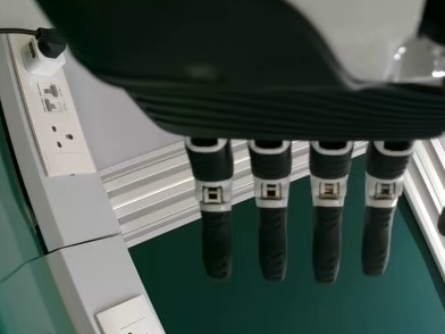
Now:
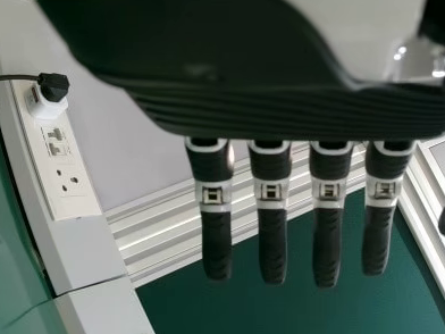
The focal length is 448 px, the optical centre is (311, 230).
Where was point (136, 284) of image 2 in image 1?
[129, 244]
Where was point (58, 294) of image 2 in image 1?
[50, 251]
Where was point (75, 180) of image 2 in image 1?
[70, 136]
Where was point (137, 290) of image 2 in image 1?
[130, 249]
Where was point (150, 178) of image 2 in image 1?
[147, 138]
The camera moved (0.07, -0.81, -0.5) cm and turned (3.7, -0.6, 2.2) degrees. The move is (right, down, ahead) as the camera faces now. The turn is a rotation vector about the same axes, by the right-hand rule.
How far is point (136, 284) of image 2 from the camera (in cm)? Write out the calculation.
Same point in image 1: (129, 244)
Lens distortion: too large to triangulate
Estimated depth ≈ 50.6 cm
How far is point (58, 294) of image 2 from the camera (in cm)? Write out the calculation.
Same point in image 1: (50, 251)
Lens distortion: too large to triangulate
Estimated depth ≈ 38.6 cm
